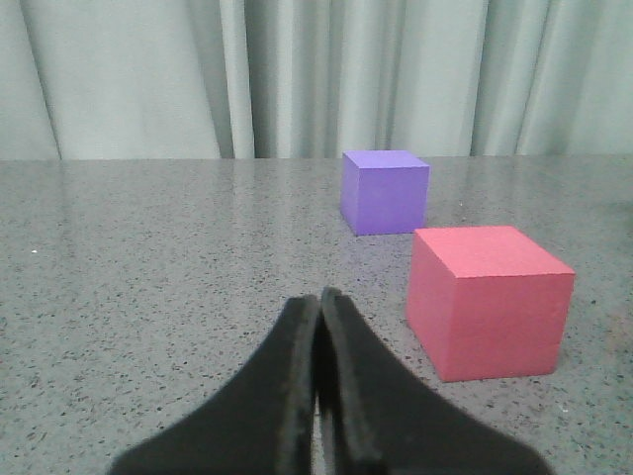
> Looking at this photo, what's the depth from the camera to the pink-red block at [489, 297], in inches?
8.9 in
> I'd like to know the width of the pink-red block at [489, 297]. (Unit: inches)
3.3 in
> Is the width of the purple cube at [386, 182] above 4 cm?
Yes
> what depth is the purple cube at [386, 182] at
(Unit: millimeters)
398 mm
